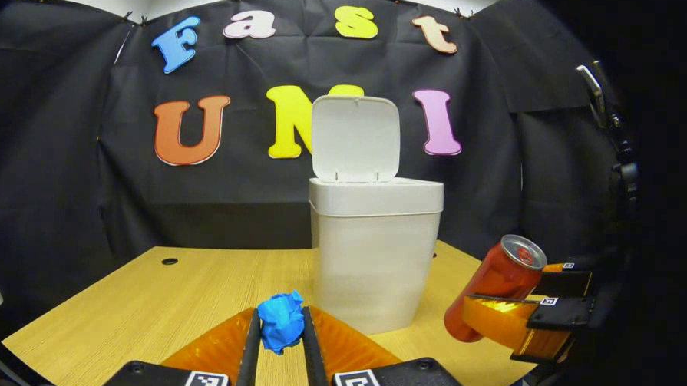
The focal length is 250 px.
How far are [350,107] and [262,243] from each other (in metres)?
0.586

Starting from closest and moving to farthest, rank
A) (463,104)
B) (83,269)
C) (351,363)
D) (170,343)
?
(351,363) < (170,343) < (83,269) < (463,104)

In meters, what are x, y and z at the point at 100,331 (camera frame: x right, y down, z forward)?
(-0.391, 0.269, 0.190)

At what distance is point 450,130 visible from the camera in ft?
2.852

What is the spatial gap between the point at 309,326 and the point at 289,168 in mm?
730

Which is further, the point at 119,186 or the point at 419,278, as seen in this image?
the point at 119,186

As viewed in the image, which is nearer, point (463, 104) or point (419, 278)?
point (419, 278)

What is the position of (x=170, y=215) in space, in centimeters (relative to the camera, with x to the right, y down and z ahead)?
(-58.5, 8.1, 68.4)

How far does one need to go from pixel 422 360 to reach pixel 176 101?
3.188ft

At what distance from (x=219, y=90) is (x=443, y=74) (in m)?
0.882

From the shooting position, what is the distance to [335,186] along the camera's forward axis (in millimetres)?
297

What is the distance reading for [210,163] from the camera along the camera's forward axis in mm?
724

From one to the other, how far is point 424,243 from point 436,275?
34.7cm

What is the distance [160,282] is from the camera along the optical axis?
1.398 feet

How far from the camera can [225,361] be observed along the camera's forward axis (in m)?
0.068

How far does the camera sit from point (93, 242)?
51.3 cm

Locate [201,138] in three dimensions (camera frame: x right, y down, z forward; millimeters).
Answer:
(-468, -222, 712)

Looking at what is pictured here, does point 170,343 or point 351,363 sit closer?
point 351,363

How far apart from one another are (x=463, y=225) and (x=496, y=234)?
0.570 ft

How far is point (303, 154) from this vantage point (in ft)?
2.656

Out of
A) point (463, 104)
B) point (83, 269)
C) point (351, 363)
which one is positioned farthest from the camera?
point (463, 104)

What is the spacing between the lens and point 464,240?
91.7 cm

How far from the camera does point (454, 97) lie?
0.868 meters
